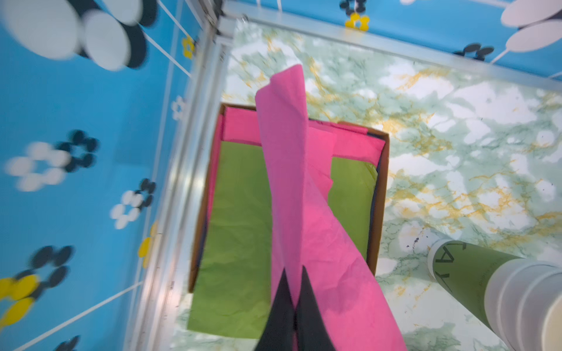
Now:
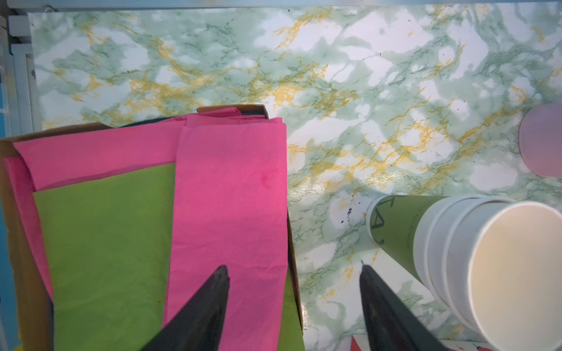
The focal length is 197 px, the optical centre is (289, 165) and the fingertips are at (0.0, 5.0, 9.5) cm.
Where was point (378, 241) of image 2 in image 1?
[439, 274]
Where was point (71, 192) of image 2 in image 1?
[241, 149]
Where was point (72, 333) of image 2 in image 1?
[216, 241]
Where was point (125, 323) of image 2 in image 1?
[250, 250]
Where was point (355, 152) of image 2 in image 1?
[436, 193]
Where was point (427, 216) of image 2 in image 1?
[504, 268]
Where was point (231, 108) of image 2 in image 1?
[364, 128]
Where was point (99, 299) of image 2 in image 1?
[238, 227]
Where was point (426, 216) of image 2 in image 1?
[503, 268]
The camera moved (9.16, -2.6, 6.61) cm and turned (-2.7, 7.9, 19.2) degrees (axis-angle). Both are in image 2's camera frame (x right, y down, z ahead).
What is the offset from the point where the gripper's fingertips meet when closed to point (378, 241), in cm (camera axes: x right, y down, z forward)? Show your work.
Same point in image 1: (439, 274)
Lens distortion: small
Corrected for the turn = (439, 274) rotated by (2.7, -7.9, -19.2) degrees = (420, 208)
Shift in x = 420 - 378 = 42 px
Pixels from centre = 420 - 289 = 131 px
Depth = (focal length · move right - pixels from centre · move ahead) / shift = (197 · 9.16 - 131 · 6.61) / 42 = (1804.52 - 865.91) / 42 = 938.61 / 42 = 22.3 cm
Right of the camera ≈ 9.9 cm
Down from the camera ≈ 8.1 cm
Offset = (right, down, depth) - fingertips = (9.9, 8.1, 22.3) - (0.0, 5.0, 9.5) = (9.9, 3.1, 12.8) cm
If I closed now, would that point be between the fingertips? no
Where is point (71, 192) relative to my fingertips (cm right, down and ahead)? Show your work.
Same point in image 1: (241, 149)
Lens distortion: small
Corrected for the turn = (241, 149) rotated by (2.7, -7.9, -19.2) degrees = (207, 161)
Shift in x = 207 - 71 = 136 px
Pixels from centre = 207 - 289 = -82 px
Depth = (focal length · move right - pixels from centre · move ahead) / shift = (197 · 9.16 - (-82) · 6.61) / 136 = (1804.52 - (-542.02)) / 136 = 2346.54 / 136 = 17.3 cm
Right of the camera ≈ -19.3 cm
Down from the camera ≈ 2.3 cm
Offset = (right, down, depth) - fingertips = (-19.3, 2.3, 17.3) - (0.0, 5.0, 9.5) = (-19.3, -2.7, 7.8) cm
If I closed now, would that point be between the fingertips? no
